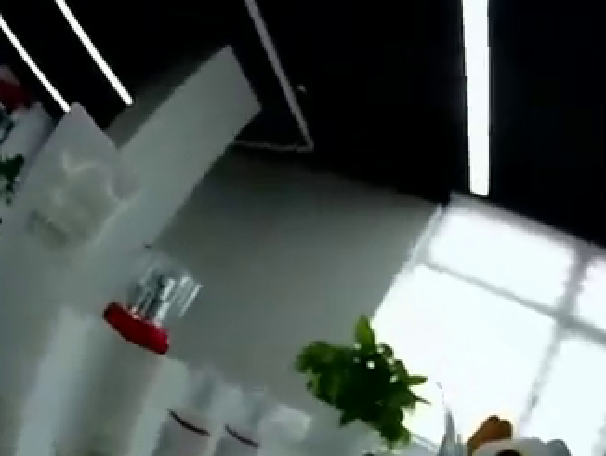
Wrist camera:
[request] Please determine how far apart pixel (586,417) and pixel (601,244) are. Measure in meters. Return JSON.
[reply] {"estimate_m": 1.34}
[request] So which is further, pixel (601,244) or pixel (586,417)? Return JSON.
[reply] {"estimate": "pixel (601,244)"}
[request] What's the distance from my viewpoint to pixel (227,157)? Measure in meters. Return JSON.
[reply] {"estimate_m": 4.32}
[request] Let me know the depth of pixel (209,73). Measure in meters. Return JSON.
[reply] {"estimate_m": 2.87}
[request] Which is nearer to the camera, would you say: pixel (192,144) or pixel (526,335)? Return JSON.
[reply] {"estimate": "pixel (526,335)"}
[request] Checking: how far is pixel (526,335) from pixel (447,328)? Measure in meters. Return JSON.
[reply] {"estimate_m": 0.55}
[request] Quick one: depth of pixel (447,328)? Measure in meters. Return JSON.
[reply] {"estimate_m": 2.43}
